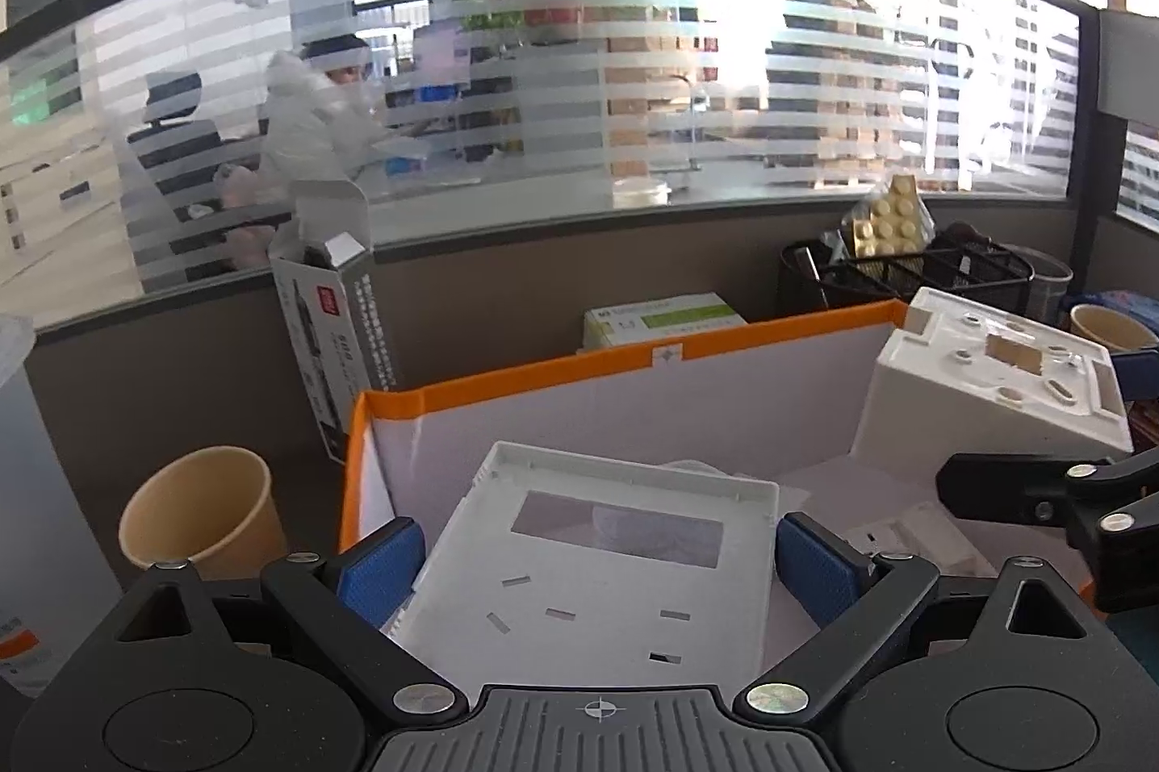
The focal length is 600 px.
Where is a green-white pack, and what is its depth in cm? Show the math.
Location: (662, 317)
Endpoints: (583, 331), (730, 307)
Apparent span = sqrt((730 - 583)**2 + (331 - 307)**2) = 149 px
Actual span ~ 9.8 cm
Depth = focal length * actual span / apparent span = 600 * 9.8 / 149 = 39.5 cm
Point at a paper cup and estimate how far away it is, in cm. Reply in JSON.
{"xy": [197, 507], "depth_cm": 22.9}
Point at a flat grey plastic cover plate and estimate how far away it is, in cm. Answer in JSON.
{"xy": [601, 579], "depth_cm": 13.8}
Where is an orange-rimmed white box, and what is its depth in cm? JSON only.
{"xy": [537, 376], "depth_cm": 26.4}
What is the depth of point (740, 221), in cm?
39.3
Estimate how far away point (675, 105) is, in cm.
35.0
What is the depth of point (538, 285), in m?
0.378
